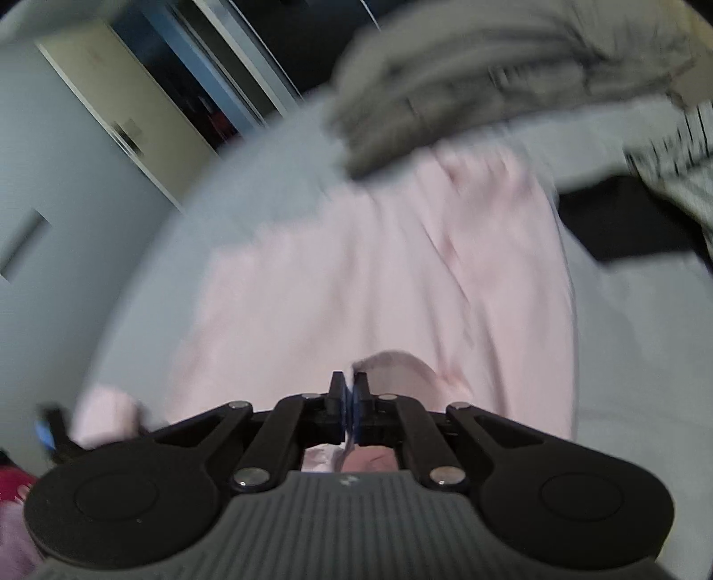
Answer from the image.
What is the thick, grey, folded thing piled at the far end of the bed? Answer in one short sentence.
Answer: It looks like a folded duvet or blanket.
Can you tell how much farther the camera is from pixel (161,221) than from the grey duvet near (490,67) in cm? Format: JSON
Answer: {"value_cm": 156.8}
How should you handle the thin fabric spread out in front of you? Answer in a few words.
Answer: Lift gently, avoid snagging or stretching
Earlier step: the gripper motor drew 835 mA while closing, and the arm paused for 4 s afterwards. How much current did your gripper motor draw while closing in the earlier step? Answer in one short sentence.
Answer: The gripper motor drew 835 mA while closing.
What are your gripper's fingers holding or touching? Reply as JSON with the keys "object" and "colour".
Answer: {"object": "cloth", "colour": "pink"}
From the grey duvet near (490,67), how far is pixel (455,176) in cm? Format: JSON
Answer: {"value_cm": 28.9}
